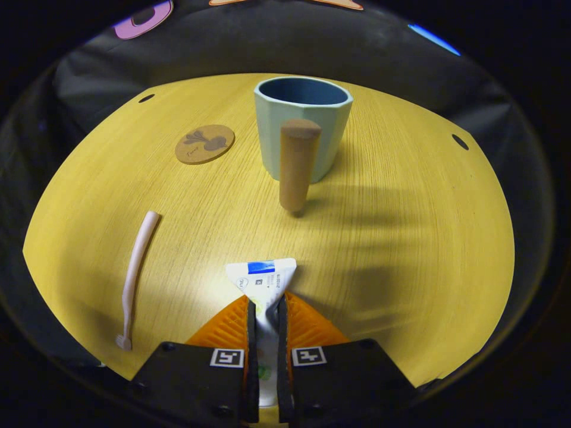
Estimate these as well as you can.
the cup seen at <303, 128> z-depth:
9 cm
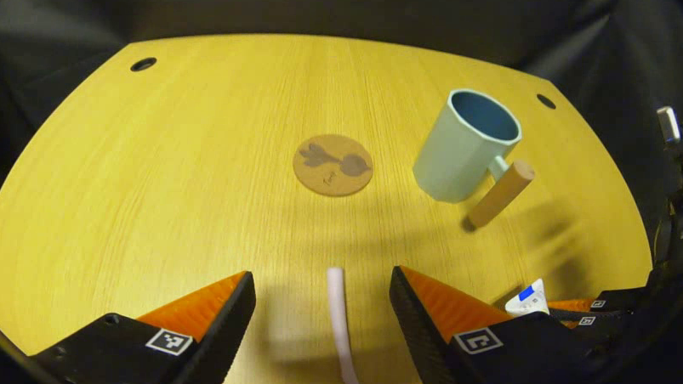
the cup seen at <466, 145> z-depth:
21 cm
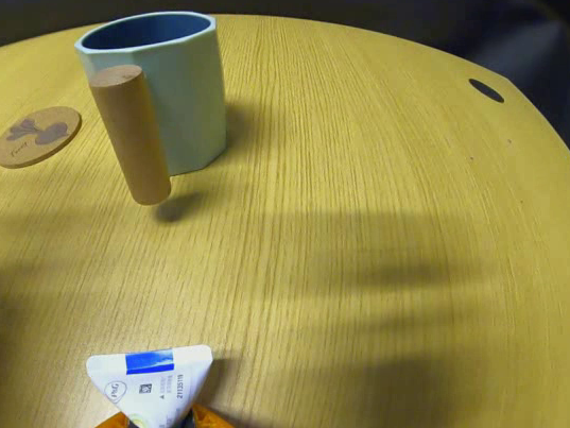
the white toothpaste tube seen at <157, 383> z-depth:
10 cm
